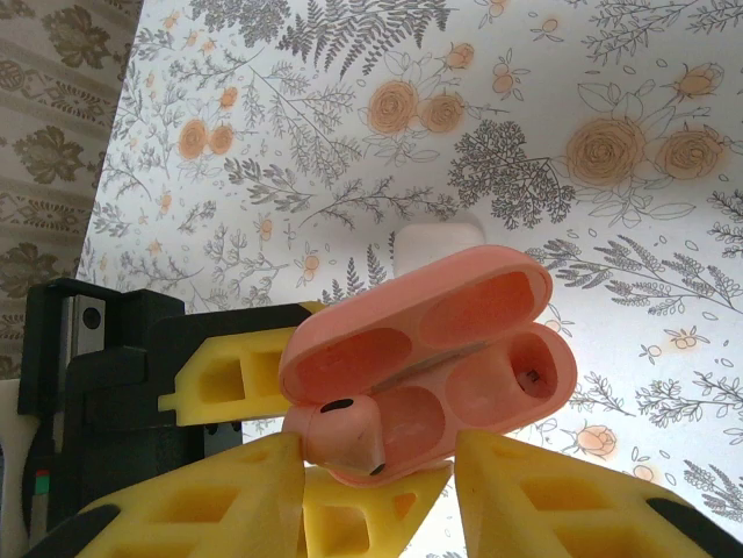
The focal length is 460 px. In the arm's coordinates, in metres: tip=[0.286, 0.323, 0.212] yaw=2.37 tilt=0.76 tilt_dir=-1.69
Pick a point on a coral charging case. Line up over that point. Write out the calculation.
Coral charging case: at (464, 337)
Spot straight below the gripper: (380, 451)
Offset right in the picture: about 0.017 m
Offset up in the picture: about 0.022 m
Picture right, in the arm's axes = (cos(yaw), sin(yaw)) = (cos(2.37), sin(2.37)) = (-0.717, 0.697)
Picture up, in the arm's axes = (-sin(yaw), cos(yaw)) = (-0.697, -0.717)
Move = offset right * picture right + offset up * picture up = 0.017 * (-0.717, 0.697) + 0.022 * (-0.697, -0.717) = (-0.028, -0.004) m
Goal = tip + move = (0.286, 0.323) + (-0.028, -0.004) = (0.258, 0.319) m
Length of the move = sqrt((-0.028)^2 + (-0.004)^2) = 0.028 m
Lined up before the move (within 0.02 m)? 0.028 >= 0.02, so no
